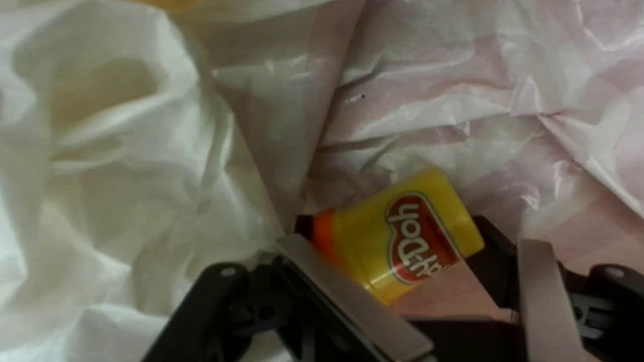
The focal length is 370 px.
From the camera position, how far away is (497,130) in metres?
0.15

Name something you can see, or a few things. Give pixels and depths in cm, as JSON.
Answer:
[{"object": "yellow Play-Doh container", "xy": [375, 241], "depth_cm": 13.9}]

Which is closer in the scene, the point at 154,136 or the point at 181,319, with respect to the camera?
the point at 181,319

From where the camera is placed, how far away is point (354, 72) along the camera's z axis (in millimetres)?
139

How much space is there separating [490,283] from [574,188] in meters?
0.06

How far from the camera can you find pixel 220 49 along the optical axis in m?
0.13

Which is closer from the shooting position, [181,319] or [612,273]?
[181,319]

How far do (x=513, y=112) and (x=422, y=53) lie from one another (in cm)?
3.8

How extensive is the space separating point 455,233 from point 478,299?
3.07 inches

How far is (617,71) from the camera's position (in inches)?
5.22

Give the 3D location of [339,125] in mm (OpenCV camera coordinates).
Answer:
(6, -23, 145)

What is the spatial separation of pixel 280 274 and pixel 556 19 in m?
0.13

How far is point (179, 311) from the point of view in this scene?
9.2cm

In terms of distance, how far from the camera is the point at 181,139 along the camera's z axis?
13.5 centimetres

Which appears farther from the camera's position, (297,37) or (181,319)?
(297,37)

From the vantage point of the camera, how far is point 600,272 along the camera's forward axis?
115 millimetres

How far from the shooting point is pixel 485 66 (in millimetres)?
125

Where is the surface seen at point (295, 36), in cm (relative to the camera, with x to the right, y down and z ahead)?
(-1.0, -5.1, 12.8)
